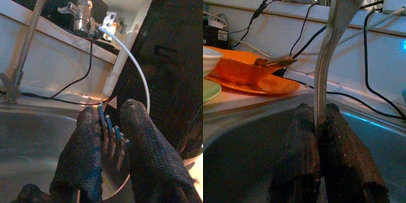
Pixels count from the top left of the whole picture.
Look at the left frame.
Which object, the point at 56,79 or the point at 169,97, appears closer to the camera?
the point at 169,97

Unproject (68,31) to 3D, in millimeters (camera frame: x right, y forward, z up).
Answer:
(-94, 489, 199)

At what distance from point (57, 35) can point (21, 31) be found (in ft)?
0.311

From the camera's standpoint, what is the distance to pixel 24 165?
1.626 ft

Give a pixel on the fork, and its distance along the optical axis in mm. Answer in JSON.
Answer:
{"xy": [112, 139], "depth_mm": 82}

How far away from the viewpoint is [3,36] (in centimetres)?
40.6

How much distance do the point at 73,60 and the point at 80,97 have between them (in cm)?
15.8

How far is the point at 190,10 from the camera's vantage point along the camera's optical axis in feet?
1.370

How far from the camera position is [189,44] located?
1.365 ft

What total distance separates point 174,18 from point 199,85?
0.608ft

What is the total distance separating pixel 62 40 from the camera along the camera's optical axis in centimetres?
49.7

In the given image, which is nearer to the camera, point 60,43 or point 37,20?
point 37,20

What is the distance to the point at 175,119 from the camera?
438 mm

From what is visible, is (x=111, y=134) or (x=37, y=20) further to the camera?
(x=37, y=20)

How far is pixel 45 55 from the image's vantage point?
1.668 ft

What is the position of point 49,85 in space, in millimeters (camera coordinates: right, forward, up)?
(-174, 567, 52)

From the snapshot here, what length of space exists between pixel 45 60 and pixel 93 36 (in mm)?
259

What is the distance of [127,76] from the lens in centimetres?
57.2
